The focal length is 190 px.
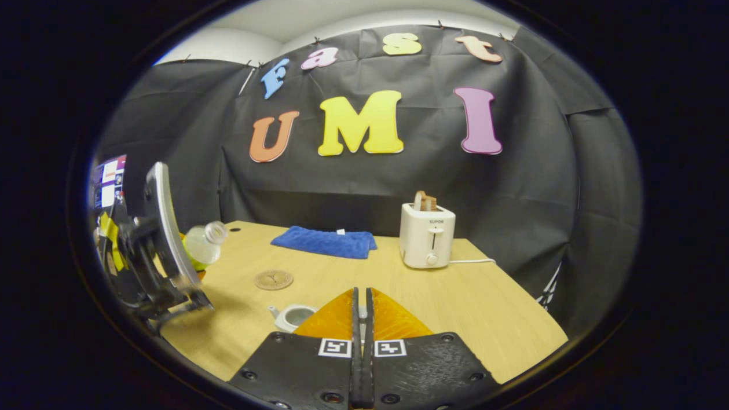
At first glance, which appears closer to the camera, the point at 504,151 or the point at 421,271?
the point at 421,271

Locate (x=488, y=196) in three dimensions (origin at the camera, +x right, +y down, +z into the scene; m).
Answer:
(0.458, -0.050, 0.599)

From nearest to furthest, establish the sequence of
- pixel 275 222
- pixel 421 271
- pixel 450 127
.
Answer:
1. pixel 421 271
2. pixel 450 127
3. pixel 275 222

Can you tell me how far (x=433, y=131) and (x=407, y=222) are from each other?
403 mm

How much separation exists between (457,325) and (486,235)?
522 millimetres

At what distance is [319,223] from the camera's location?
33.05 inches

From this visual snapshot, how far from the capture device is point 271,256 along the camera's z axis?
1.679 feet

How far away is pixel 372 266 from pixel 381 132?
554mm

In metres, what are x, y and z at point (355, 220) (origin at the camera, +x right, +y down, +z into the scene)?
(-0.035, 0.073, 0.787)

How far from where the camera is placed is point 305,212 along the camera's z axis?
85.4 cm

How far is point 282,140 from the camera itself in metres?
0.867

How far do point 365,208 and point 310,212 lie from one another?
265 millimetres

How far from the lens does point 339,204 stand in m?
0.794

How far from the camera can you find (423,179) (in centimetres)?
67.0

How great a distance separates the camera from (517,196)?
0.545 metres

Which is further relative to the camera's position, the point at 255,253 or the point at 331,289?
the point at 255,253

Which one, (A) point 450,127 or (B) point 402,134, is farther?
(B) point 402,134

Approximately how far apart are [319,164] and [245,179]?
51.2cm

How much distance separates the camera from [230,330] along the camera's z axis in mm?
175

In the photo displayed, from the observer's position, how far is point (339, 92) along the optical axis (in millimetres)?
746

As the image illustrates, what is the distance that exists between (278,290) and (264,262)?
0.172m

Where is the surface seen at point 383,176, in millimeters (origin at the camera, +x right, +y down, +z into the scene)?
(73, -126, 718)

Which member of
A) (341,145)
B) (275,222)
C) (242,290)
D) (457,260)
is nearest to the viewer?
(242,290)
